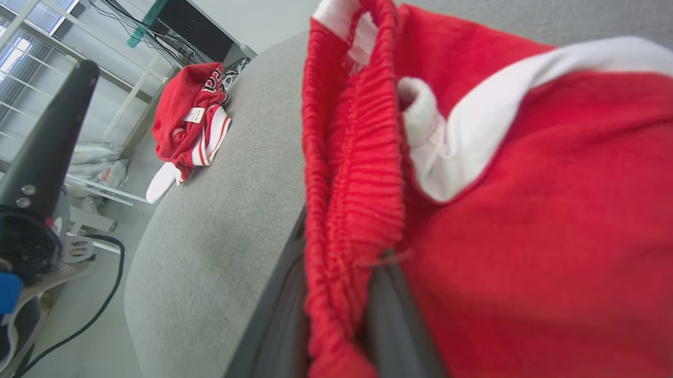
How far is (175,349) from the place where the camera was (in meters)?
0.270

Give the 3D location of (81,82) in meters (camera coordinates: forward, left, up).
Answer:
(0.145, 0.130, 0.054)

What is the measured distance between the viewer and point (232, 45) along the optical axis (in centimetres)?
197.2

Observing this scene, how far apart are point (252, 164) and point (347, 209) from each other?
0.249 meters

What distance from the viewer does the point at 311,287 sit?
0.227ft

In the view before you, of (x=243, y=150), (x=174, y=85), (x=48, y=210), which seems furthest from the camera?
(x=174, y=85)

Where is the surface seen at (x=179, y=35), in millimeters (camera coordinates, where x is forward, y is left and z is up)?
(1789, 978, 957)

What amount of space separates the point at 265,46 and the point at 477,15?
934mm

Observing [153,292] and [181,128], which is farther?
[181,128]

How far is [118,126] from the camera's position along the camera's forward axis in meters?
2.758

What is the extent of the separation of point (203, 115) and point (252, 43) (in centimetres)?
71.5

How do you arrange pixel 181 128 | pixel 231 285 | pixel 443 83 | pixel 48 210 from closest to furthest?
pixel 443 83 < pixel 48 210 < pixel 231 285 < pixel 181 128

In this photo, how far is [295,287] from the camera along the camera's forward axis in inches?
2.78

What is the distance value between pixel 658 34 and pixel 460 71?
0.103 m

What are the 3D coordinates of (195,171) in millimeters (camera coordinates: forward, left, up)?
(420, 201, 25)

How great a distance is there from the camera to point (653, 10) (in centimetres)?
12.9

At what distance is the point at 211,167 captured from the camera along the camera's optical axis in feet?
1.263

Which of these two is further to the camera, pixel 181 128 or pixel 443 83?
pixel 181 128

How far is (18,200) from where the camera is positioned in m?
0.132

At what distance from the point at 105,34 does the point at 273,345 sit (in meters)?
3.446

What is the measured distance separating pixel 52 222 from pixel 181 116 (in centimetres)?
29.7

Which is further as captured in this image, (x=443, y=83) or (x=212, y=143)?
(x=212, y=143)

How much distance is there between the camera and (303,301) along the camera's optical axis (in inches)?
2.70
